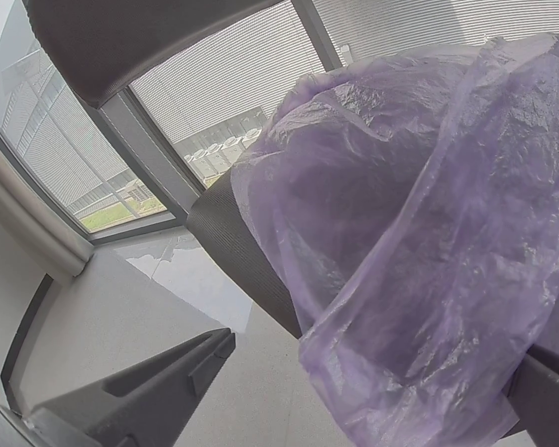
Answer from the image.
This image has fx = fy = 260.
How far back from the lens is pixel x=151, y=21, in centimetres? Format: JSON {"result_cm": 22.7}
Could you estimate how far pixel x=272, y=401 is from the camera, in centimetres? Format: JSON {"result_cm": 53.7}
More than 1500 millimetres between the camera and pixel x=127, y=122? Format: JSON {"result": false}
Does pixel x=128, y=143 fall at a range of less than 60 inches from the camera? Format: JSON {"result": true}
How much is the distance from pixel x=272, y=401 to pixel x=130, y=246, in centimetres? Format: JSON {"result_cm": 129.1}
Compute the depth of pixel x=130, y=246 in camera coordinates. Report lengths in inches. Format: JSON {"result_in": 58.1}
